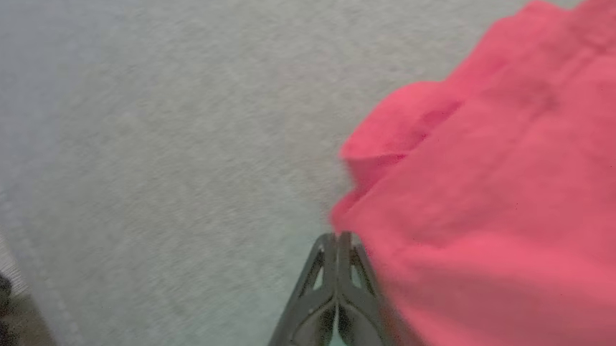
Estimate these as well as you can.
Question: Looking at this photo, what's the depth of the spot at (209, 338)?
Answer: About 15.0 cm.

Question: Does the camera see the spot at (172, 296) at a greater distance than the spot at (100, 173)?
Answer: No.

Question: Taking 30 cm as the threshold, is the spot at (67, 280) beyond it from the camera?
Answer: No.

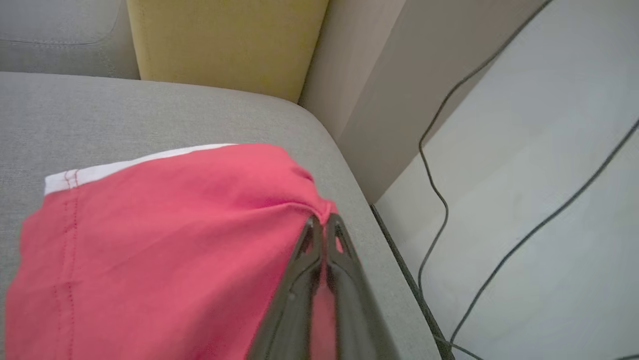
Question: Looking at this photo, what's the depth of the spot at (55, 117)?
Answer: About 26.3 cm.

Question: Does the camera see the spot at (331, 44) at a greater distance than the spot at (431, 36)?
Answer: Yes.

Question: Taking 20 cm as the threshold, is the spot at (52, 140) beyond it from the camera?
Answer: Yes.

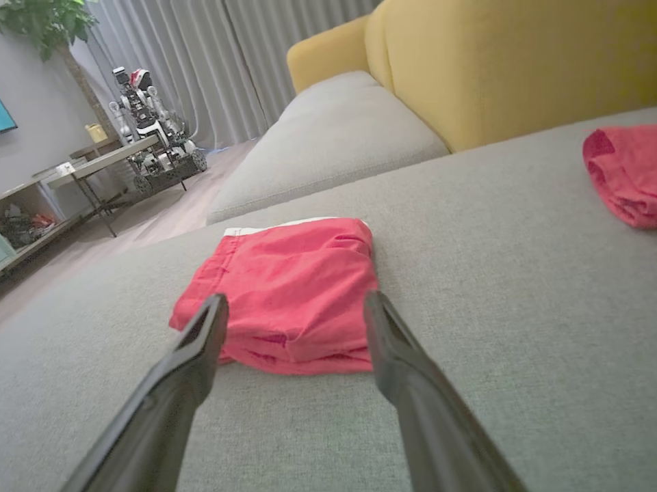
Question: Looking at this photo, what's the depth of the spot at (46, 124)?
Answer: About 274.5 cm.

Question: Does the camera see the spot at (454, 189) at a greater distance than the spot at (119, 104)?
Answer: No.

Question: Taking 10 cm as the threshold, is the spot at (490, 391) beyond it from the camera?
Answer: Yes.

